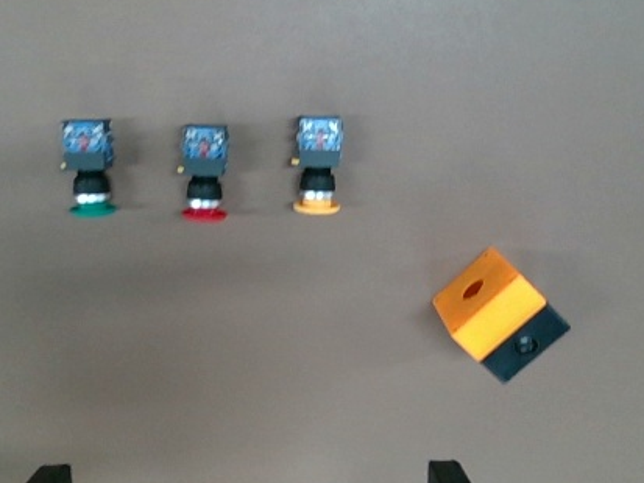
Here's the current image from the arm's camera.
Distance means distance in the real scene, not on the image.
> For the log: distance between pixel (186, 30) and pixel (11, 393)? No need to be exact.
Approx. 0.38 m
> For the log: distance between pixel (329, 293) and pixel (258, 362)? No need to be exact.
Approx. 0.10 m
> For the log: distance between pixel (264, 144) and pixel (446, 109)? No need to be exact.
Approx. 0.15 m
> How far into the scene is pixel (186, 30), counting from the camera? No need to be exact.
Approx. 0.48 m
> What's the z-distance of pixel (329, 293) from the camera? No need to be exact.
Approx. 0.55 m
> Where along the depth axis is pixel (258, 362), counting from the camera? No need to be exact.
Approx. 0.57 m
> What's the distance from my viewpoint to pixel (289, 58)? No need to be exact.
Approx. 0.49 m
